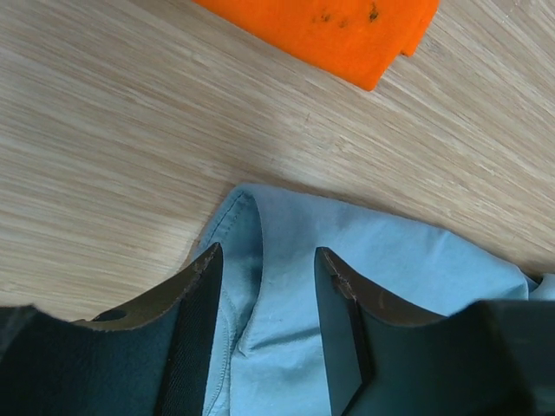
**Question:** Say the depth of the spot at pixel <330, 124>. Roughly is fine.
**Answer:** 16 centimetres

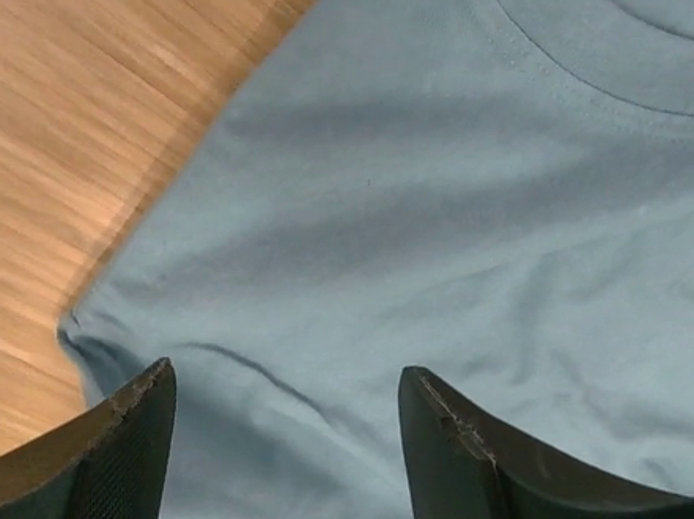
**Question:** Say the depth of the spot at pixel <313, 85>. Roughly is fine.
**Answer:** 18 centimetres

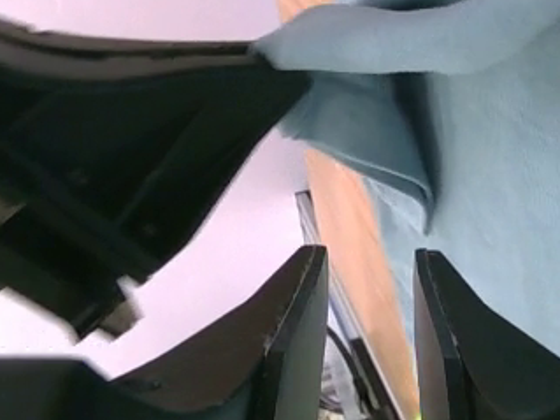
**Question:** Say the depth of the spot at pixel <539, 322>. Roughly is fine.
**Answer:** 21 centimetres

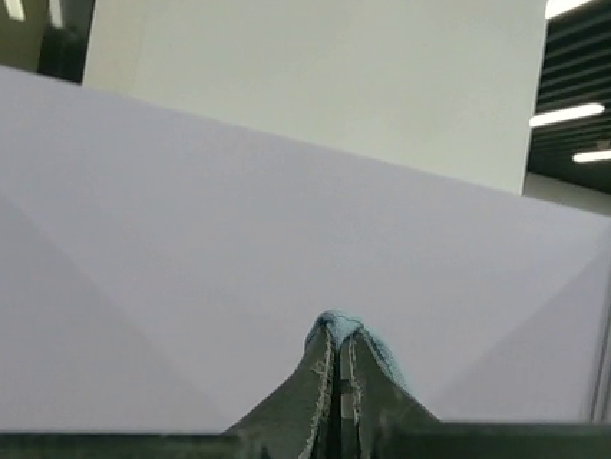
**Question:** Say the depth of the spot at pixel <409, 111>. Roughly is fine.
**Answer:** 90 centimetres

